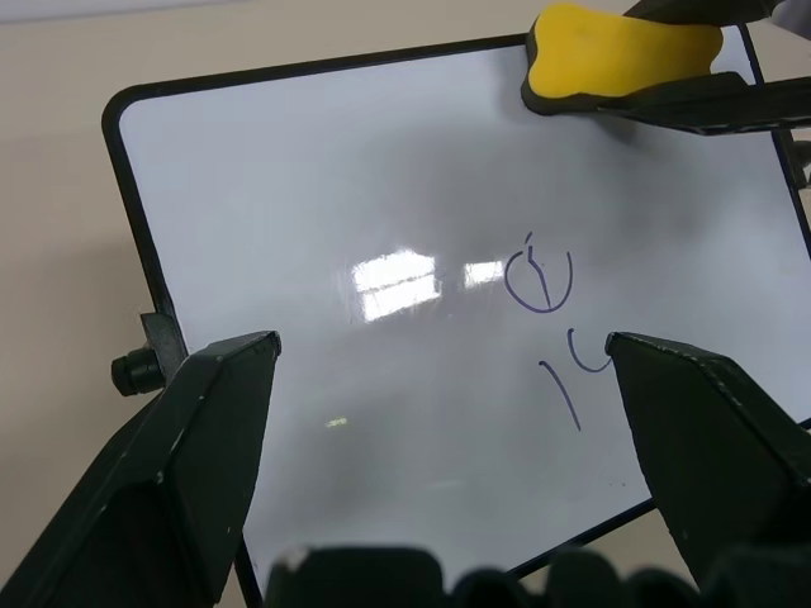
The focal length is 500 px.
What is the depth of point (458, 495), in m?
0.181
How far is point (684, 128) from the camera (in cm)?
17.1
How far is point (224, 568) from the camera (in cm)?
7.3
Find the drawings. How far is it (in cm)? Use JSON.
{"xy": [541, 276], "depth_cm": 19.8}
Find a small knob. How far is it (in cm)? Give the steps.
Location: (133, 370)
Edge pixels: (113, 382), (159, 364)
Apparent size = sqrt((159 - 113)^2 + (382 - 364)^2) = 49 px
Real size ≈ 1.5 cm
Depth = focal length * real size / apparent size = 500 * 1.5 / 49 = 15.3 cm
